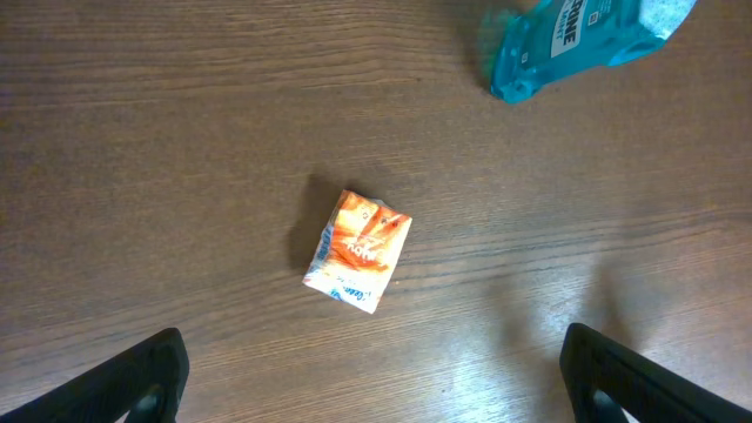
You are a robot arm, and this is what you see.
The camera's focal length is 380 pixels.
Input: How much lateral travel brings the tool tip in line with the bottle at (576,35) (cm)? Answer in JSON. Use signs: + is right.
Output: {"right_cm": 11.7}
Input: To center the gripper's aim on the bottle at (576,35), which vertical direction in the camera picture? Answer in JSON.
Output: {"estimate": "up"}
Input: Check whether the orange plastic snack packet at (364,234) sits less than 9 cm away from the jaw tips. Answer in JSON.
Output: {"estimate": false}
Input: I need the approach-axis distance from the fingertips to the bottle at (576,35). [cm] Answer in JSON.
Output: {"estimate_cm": 17.4}
